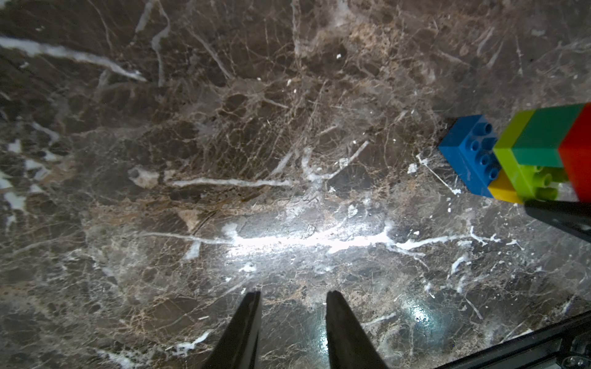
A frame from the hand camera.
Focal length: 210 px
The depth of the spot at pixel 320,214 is 165 mm.
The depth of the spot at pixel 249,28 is 130 mm.
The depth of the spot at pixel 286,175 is 153 mm.
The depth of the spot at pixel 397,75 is 159 mm.
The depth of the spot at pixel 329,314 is 92 mm.
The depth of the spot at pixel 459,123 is 173 mm.
